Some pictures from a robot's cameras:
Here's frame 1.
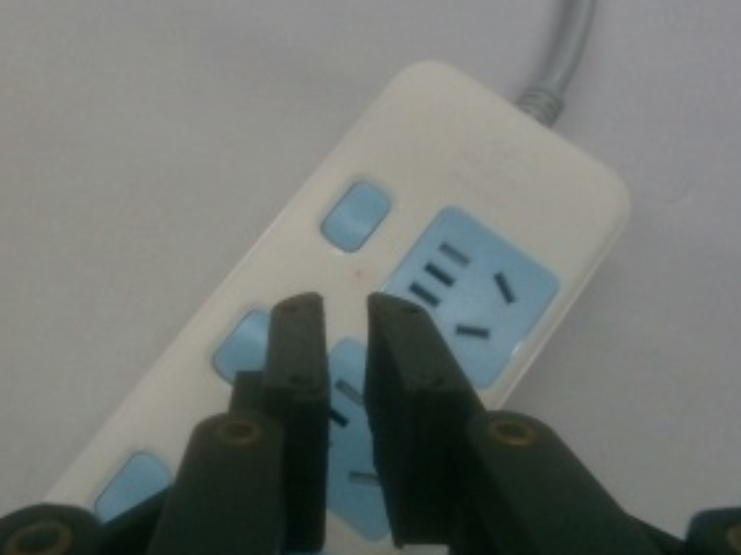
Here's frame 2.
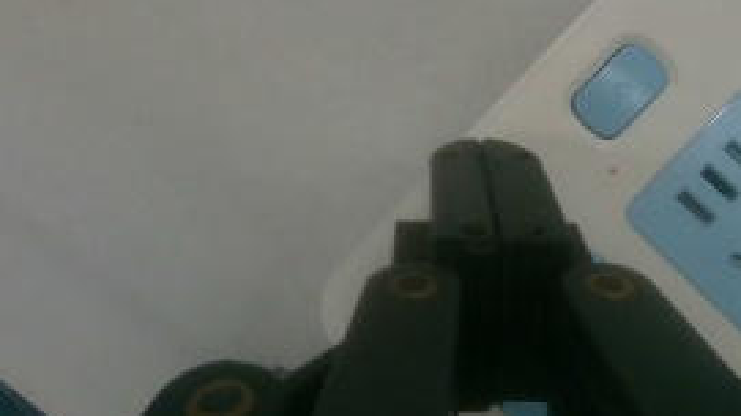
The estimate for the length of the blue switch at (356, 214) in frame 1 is 0.019 metres.
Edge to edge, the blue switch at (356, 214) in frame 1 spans 0.012 metres.
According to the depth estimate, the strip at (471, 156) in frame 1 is 0.146 metres from the camera.
